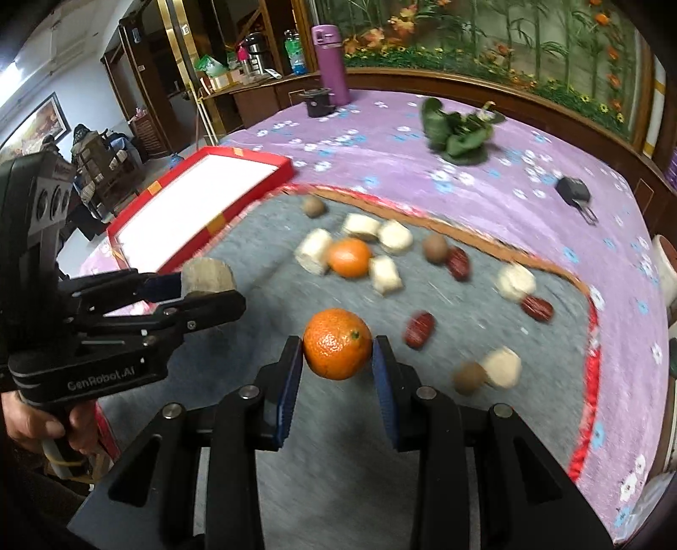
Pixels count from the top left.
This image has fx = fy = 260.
### Which of the orange at (337,339) or the purple bottle at (332,71) sits with a smaller gap to the image's lower border?
the orange

### If depth is the z coordinate along the optical axis, pointing away from the lens, is the depth of the purple bottle at (332,71) lower than that of the orange at (337,339)?
no

### Treated as a south-up map, would the orange at (337,339) lie to the south of the purple bottle at (332,71)?
no

### Suppose the orange at (337,339) and the purple bottle at (332,71) traded spots. Would the orange at (337,339) then be farther from the camera than the purple bottle at (332,71)?
yes

